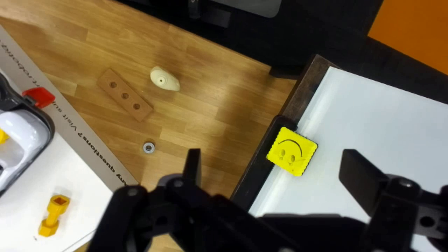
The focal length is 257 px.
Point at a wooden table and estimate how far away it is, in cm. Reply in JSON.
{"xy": [210, 115], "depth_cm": 55.6}
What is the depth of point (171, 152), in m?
0.567
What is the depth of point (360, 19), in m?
1.277
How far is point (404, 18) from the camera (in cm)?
129.5
